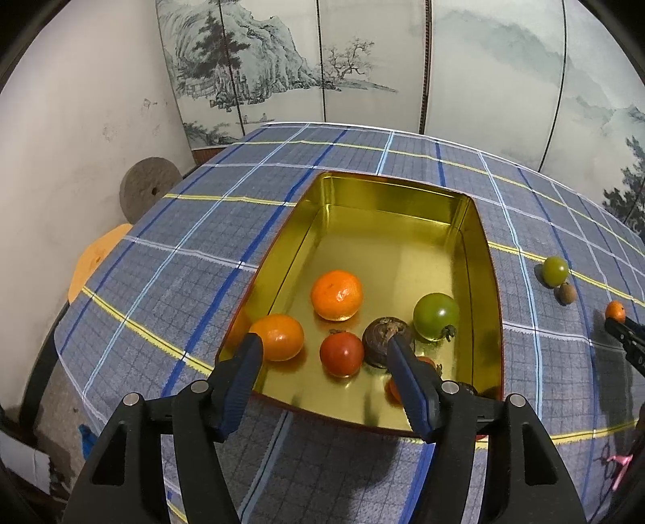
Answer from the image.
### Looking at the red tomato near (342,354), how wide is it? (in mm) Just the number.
29

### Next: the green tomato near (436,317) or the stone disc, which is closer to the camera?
green tomato

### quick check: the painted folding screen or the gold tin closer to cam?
gold tin

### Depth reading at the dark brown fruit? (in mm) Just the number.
162

